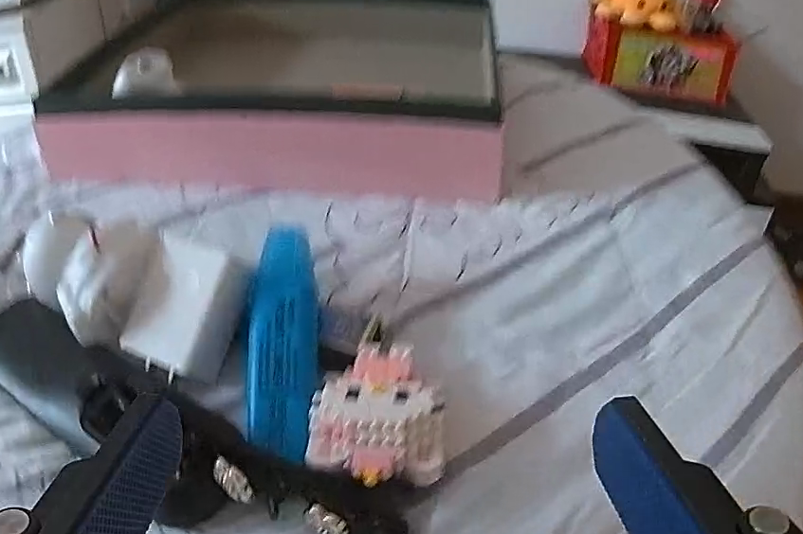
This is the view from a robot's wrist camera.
(1) If the photo were flipped vertically, which side would the white square block at (196, 305) be on, left or right?
Solution: left
(2) Does the white square block at (196, 305) lie within pixel columns 0 to width / 2?
Solution: yes
(3) Were the photo printed and hung upside down on a wall, which of the pink brick-built toy at (381, 415) or the white square block at (196, 305) would be seen nearer the floor?
Solution: the white square block
(4) Of the two sideways gaps around the black flat case at (45, 367), is the gap to the left border the larger one?
Solution: no
